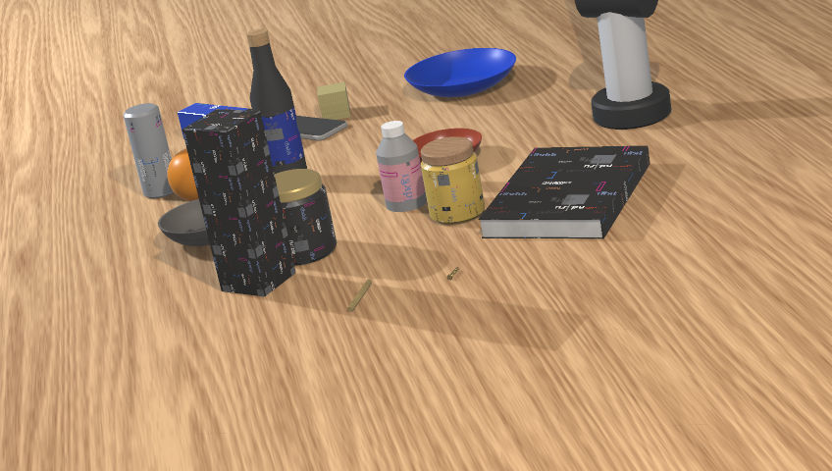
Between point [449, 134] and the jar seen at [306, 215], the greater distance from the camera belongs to point [449, 134].
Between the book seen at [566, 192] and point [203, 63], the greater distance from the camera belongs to point [203, 63].
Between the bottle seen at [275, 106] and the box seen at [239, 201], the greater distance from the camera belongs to the bottle.
